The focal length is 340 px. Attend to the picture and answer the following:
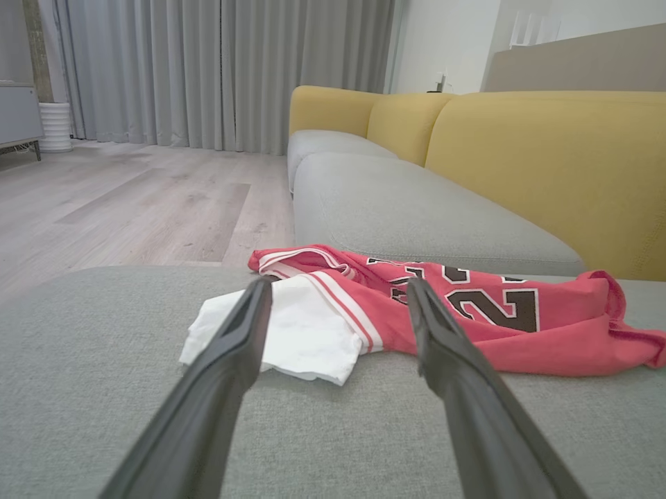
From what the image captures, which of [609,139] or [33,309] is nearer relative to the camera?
[33,309]

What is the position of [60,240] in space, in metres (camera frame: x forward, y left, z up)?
(1.230, 0.997, 0.035)

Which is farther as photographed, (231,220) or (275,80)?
(275,80)

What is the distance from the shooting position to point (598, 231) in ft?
2.307

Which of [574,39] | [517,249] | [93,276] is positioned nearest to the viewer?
[93,276]

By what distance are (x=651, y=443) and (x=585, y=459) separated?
0.057 m

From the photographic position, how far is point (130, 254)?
1.184 metres

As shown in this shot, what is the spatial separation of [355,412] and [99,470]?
144 millimetres

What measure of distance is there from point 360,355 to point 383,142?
2117mm

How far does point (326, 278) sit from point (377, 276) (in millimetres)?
79

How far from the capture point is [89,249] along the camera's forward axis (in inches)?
46.50

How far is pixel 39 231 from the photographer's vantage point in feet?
4.183

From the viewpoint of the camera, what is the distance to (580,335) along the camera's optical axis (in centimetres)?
26.1

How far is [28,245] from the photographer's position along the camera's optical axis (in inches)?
45.77

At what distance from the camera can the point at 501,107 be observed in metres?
1.101

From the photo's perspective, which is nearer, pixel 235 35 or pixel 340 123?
pixel 340 123

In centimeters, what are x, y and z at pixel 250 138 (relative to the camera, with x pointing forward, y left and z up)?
(340.5, 81.8, 110.1)

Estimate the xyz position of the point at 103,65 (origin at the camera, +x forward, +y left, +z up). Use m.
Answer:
(2.996, 2.024, 1.625)

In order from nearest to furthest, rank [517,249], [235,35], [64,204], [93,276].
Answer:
[93,276]
[517,249]
[64,204]
[235,35]

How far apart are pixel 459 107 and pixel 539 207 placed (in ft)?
2.238

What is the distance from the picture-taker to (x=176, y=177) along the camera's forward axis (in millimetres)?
2246

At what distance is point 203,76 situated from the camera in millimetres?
3141

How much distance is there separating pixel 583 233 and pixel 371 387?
0.746m
